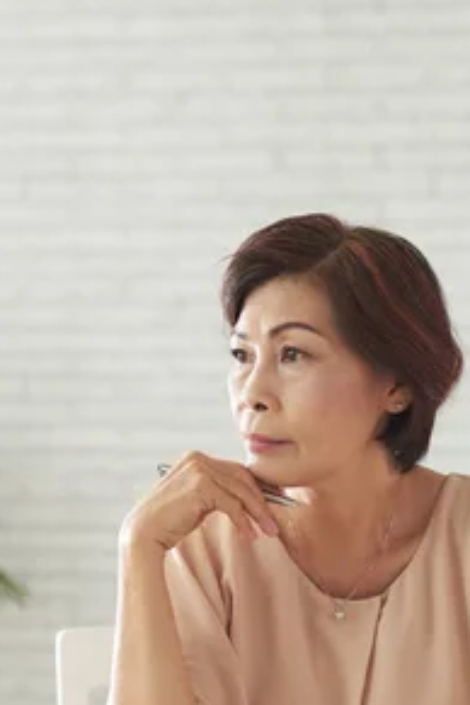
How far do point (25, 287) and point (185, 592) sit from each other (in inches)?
93.5

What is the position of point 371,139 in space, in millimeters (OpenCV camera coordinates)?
(322, -502, 4016)

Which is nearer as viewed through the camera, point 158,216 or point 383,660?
point 383,660

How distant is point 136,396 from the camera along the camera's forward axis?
13.4 feet

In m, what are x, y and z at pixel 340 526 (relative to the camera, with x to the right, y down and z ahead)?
(0.12, 0.19, 1.89)

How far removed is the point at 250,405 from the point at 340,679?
303mm

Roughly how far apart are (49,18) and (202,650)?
2.63 m

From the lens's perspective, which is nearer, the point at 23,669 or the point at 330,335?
the point at 330,335

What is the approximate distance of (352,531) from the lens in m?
1.88

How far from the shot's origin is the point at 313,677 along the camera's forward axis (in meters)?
1.77

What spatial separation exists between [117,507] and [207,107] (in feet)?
3.21

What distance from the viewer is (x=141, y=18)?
4.09 m

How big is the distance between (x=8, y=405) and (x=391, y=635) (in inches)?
96.1

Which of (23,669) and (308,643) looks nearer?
(308,643)

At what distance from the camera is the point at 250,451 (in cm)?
182

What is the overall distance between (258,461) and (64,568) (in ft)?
7.69

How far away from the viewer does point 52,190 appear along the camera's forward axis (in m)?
4.10

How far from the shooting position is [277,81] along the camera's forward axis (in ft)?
13.3

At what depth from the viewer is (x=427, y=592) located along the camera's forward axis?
181cm

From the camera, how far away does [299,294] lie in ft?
6.03

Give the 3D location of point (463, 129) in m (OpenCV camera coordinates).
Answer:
(0.54, -0.52, 3.99)
